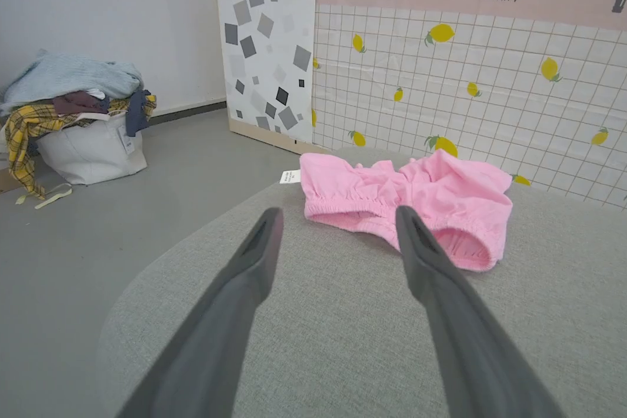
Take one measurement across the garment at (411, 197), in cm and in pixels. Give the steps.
Real size ≈ 23.6 cm
Edge pixels: (300, 165), (506, 224)
Apparent size = √((506 - 300)² + (224 - 165)²) = 214 px
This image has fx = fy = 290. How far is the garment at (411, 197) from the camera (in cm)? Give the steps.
Distance = focal length × real size / apparent size = 290 × 23.6 / 214 = 32.0 cm
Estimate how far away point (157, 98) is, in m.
1.61
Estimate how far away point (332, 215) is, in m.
0.34
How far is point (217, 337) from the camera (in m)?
0.06
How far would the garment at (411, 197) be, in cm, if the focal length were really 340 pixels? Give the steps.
Distance = focal length × real size / apparent size = 340 × 23.6 / 214 = 37.5 cm
